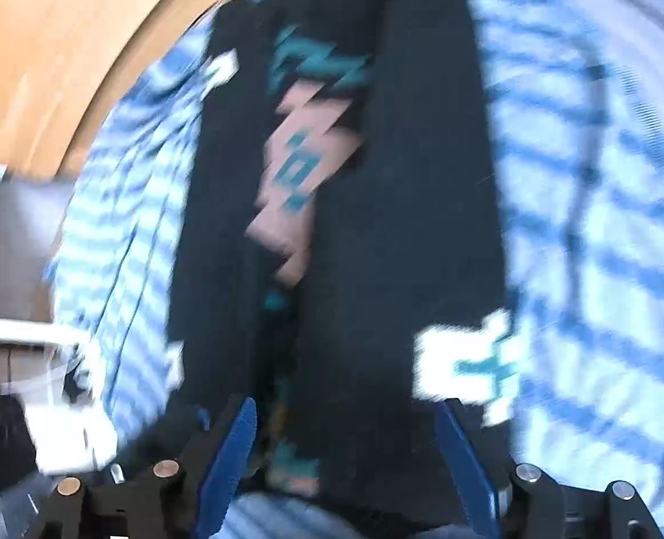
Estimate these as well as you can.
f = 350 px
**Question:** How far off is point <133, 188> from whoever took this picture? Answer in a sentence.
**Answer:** It's roughly 45.0 cm from the lens.

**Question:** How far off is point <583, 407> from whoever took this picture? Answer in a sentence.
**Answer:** It's roughly 14.5 cm from the lens.

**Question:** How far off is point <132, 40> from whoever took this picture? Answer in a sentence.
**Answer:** It's roughly 43.3 cm from the lens.

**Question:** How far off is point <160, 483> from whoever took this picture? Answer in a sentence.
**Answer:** It's roughly 6.7 cm from the lens.

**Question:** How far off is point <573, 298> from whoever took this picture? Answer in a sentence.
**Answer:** It's roughly 15.9 cm from the lens.

